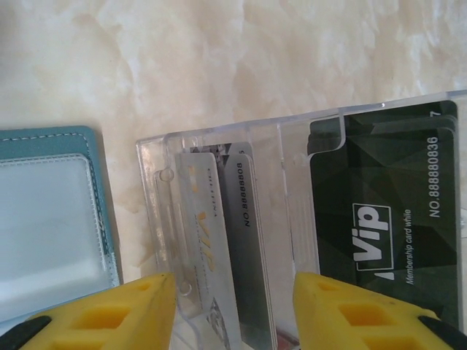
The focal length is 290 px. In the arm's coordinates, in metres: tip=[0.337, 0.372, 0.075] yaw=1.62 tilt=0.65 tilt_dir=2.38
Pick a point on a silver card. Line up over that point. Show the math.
Silver card: pixel (244, 241)
Going straight down, the gripper lands at: (210, 268)
Offset right in the image: about 0.011 m
Offset up in the image: about 0.010 m
Image right, in the arm's axes = (cos(yaw), sin(yaw)) = (cos(1.62), sin(1.62)) = (-0.049, 0.999)
Image up, in the arm's axes = (-sin(yaw), cos(yaw)) = (-0.999, -0.049)
Move = offset right * image right + offset up * image up = 0.011 * (-0.049, 0.999) + 0.010 * (-0.999, -0.049) = (-0.011, 0.010) m
Target = tip + move = (0.337, 0.372) + (-0.011, 0.010) = (0.326, 0.382) m
Length of the move = sqrt((-0.011)^2 + 0.010^2) = 0.015 m
Lined up already (within 0.02 m)? 0.015 < 0.02, so yes
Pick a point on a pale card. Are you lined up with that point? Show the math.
Pale card: pixel (201, 233)
Going straight down, the gripper lands at: (210, 268)
Offset right in the image: about 0.001 m
Offset up in the image: about 0.012 m
Image right, in the arm's axes = (cos(yaw), sin(yaw)) = (cos(1.62), sin(1.62)) = (-0.049, 0.999)
Image up, in the arm's axes = (-sin(yaw), cos(yaw)) = (-0.999, -0.049)
Move = offset right * image right + offset up * image up = 0.001 * (-0.049, 0.999) + 0.012 * (-0.999, -0.049) = (-0.012, 0.000) m
Target = tip + move = (0.337, 0.372) + (-0.012, 0.000) = (0.325, 0.372) m
Length of the move = sqrt((-0.012)^2 + 0.000^2) = 0.012 m
Lined up (within 0.02 m)? 0.012 < 0.02, so yes
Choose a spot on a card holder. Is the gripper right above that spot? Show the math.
Card holder: pixel (51, 219)
Going straight down, the gripper lands at: (210, 268)
Offset right in the image: about -0.054 m
Offset up in the image: about 0.019 m
Image right, in the arm's axes = (cos(yaw), sin(yaw)) = (cos(1.62), sin(1.62)) = (-0.049, 0.999)
Image up, in the arm's axes = (-sin(yaw), cos(yaw)) = (-0.999, -0.049)
Move = offset right * image right + offset up * image up = -0.054 * (-0.049, 0.999) + 0.019 * (-0.999, -0.049) = (-0.016, -0.055) m
Target = tip + move = (0.337, 0.372) + (-0.016, -0.055) = (0.321, 0.317) m
Length of the move = sqrt((-0.016)^2 + (-0.055)^2) = 0.057 m
Lined up (within 0.02 m)? 0.057 >= 0.02, so no
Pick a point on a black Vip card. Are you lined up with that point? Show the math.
Black Vip card: pixel (387, 219)
Going straight down, the gripper lands at: (210, 268)
Offset right in the image: about 0.056 m
Offset up in the image: about 0.019 m
Image right, in the arm's axes = (cos(yaw), sin(yaw)) = (cos(1.62), sin(1.62)) = (-0.049, 0.999)
Image up, in the arm's axes = (-sin(yaw), cos(yaw)) = (-0.999, -0.049)
Move = offset right * image right + offset up * image up = 0.056 * (-0.049, 0.999) + 0.019 * (-0.999, -0.049) = (-0.022, 0.055) m
Target = tip + move = (0.337, 0.372) + (-0.022, 0.055) = (0.315, 0.427) m
Length of the move = sqrt((-0.022)^2 + 0.055^2) = 0.059 m
Lined up (within 0.02 m)? 0.059 >= 0.02, so no
